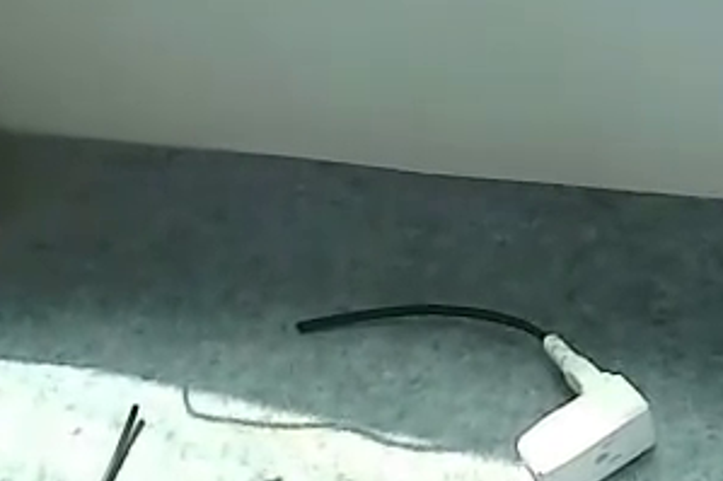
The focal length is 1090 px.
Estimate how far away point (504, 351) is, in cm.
45.2
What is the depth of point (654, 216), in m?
0.47
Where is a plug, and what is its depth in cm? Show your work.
Pixel: (591, 436)
Opposite edges: (545, 418), (640, 454)
Size in pixels = sqrt((640 - 545)^2 + (454 - 418)^2) = 102 px
True size: about 3.9 cm
Depth = focal length * true size / size in pixels = 1090 * 3.9 / 102 = 41.7 cm
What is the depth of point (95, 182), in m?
0.61
